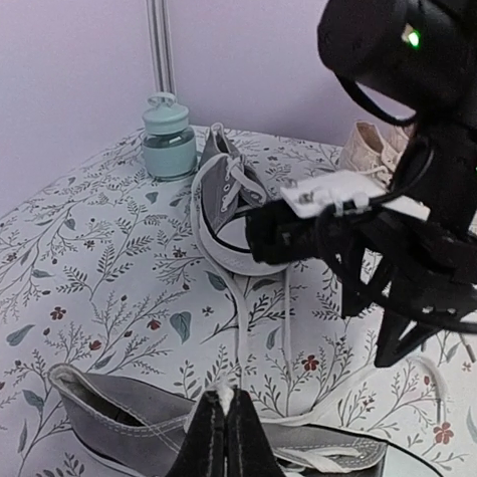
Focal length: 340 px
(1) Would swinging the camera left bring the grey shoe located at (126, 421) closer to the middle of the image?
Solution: yes
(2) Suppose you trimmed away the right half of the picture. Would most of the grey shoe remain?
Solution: yes
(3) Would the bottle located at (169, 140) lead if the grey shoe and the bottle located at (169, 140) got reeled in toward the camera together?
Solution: no
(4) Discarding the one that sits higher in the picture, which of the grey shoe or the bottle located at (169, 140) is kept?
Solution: the grey shoe
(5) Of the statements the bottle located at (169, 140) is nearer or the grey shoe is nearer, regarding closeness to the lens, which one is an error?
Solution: the bottle is nearer
